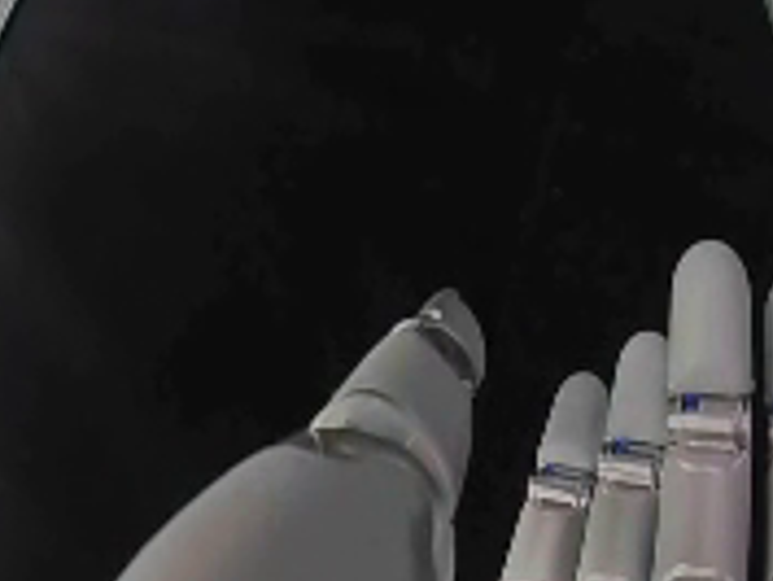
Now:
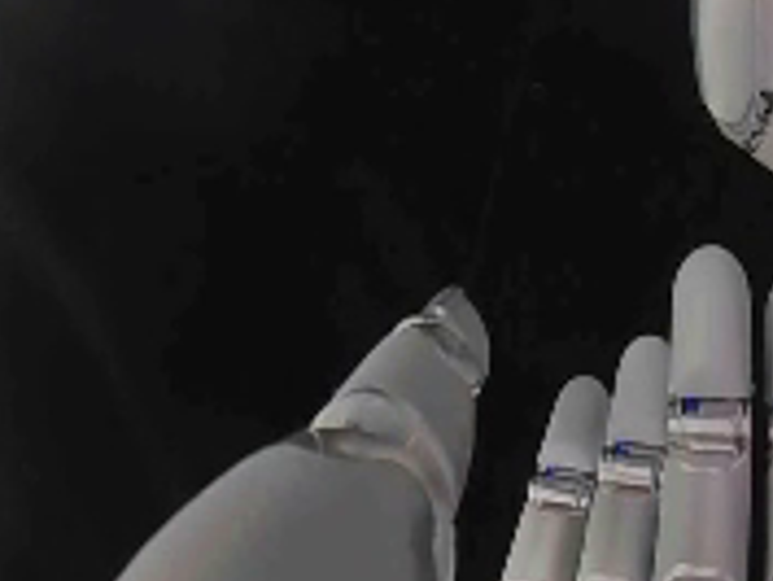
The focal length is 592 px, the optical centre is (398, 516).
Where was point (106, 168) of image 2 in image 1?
[124, 239]
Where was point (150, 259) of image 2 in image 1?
[165, 338]
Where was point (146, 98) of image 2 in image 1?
[165, 171]
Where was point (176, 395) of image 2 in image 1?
[188, 479]
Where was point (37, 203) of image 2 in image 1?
[54, 269]
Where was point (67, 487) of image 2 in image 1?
[76, 562]
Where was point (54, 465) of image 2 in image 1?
[64, 538]
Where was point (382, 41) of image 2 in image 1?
[402, 125]
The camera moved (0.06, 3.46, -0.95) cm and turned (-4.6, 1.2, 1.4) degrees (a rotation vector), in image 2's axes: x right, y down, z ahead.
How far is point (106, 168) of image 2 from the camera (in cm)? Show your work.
In image 1: (124, 239)
Lens distortion: too large to triangulate
Depth ≈ 78.4 cm
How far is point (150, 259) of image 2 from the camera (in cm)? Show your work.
In image 1: (165, 338)
Lens distortion: too large to triangulate
Depth ≈ 74.1 cm
